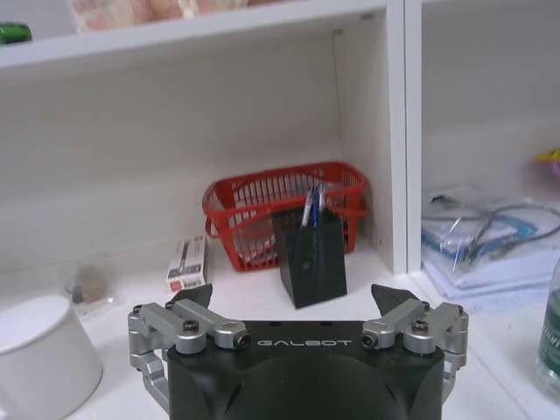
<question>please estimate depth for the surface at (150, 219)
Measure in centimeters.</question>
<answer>I'd say 66.5 cm.</answer>
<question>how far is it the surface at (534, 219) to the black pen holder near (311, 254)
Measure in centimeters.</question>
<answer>Around 35.3 cm.</answer>
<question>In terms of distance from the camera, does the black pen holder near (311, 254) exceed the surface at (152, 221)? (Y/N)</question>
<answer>N</answer>
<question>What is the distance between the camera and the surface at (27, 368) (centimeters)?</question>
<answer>Roughly 30.5 cm from the viewpoint.</answer>
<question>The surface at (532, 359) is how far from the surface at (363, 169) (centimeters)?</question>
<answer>Best guess: 31.4 cm.</answer>
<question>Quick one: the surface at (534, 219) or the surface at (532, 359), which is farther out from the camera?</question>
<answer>It's the surface at (534, 219).</answer>
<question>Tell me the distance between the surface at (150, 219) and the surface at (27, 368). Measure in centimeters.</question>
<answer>It comes to 38.2 cm.</answer>
